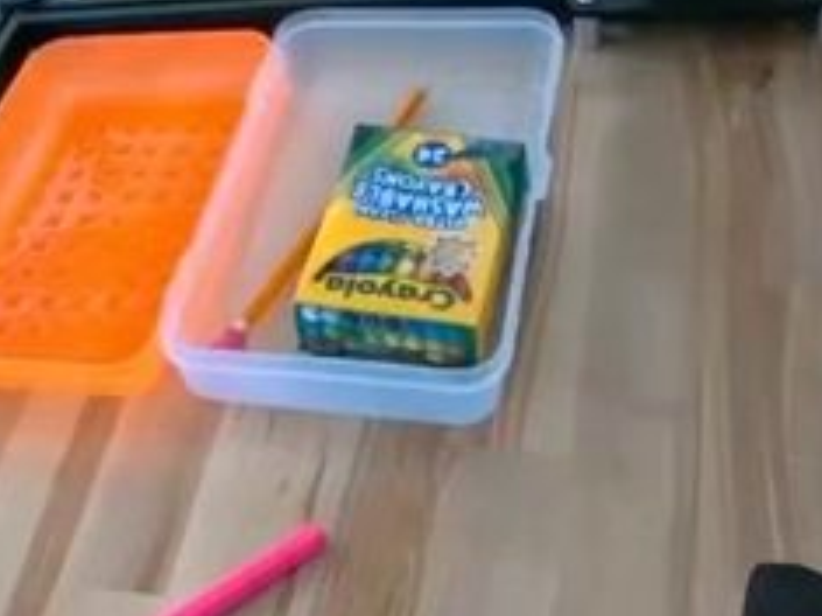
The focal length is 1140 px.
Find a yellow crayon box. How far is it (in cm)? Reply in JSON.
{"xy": [400, 285], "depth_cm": 43.6}
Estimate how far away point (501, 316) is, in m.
0.438
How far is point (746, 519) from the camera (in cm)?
37.6
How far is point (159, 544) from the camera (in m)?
0.425
